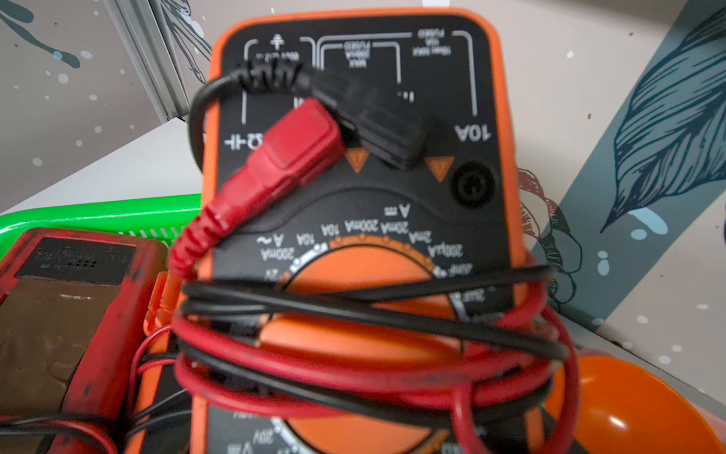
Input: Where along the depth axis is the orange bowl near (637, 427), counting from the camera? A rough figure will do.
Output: 23 centimetres
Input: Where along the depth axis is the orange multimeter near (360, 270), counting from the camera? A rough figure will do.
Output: 7 centimetres
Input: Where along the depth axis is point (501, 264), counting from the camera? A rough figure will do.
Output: 7 centimetres
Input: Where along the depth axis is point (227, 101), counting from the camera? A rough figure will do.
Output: 8 centimetres
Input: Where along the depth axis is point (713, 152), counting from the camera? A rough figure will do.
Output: 21 centimetres
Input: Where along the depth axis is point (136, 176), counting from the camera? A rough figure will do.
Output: 41 centimetres
